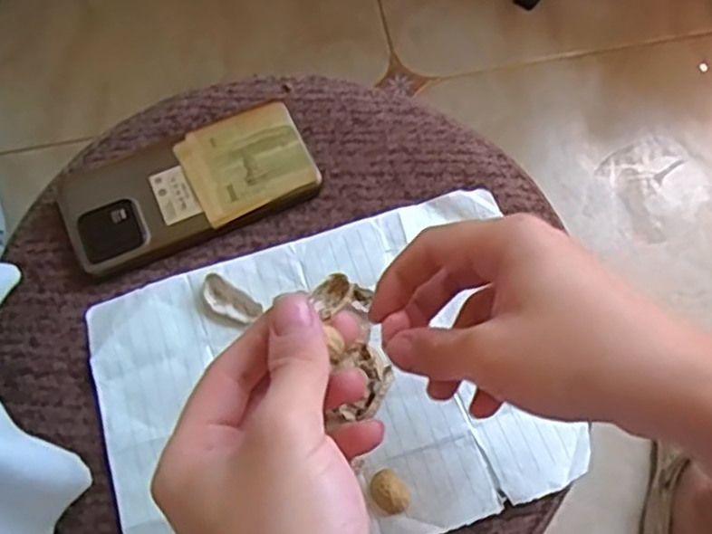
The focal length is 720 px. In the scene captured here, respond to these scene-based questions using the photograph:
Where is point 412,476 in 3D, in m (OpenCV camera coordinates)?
(0.030, 0.110, 0.374)

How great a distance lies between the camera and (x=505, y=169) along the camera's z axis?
454mm

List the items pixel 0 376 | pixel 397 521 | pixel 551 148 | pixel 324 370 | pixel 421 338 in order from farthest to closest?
pixel 551 148
pixel 0 376
pixel 397 521
pixel 421 338
pixel 324 370

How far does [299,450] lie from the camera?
0.227 metres

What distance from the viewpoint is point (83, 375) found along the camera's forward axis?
0.404 meters

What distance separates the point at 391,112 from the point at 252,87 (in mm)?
96

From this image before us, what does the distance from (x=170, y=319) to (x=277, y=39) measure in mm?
633

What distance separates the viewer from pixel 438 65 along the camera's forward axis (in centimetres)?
94.2

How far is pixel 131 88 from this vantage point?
3.068 feet

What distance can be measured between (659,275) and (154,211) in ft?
2.012

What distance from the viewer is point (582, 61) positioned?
3.071 feet

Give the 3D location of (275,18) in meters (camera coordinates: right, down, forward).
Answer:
(-0.108, -0.334, 0.961)

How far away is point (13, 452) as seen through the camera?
0.290 m

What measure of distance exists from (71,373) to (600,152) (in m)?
0.699

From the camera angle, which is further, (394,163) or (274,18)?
(274,18)

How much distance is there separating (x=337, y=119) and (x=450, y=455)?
8.77 inches

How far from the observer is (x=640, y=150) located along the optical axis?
2.894ft

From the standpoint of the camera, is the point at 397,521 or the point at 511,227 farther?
the point at 397,521

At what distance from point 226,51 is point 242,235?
1.909 ft

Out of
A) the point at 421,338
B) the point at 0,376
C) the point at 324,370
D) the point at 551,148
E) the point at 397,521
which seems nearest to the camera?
the point at 324,370

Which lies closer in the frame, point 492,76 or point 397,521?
point 397,521

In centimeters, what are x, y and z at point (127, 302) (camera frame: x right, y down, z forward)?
(-13.2, 2.1, 41.4)

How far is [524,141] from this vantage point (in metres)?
0.899
